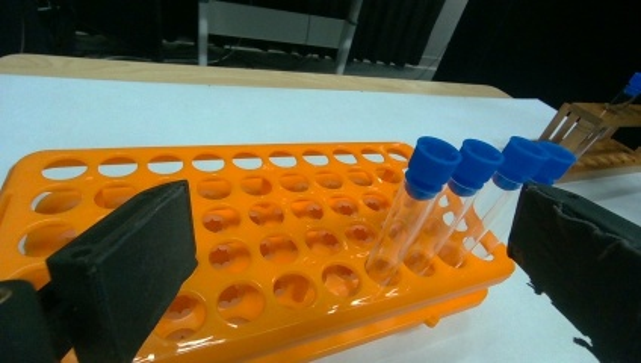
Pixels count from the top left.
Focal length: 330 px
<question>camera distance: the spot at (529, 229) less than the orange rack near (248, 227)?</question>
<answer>Yes</answer>
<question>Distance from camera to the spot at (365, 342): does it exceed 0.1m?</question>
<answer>Yes</answer>
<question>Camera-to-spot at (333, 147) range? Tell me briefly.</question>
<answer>Estimated at 0.231m.</answer>
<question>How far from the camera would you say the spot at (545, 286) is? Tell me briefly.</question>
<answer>Roughly 0.075m from the viewpoint.</answer>
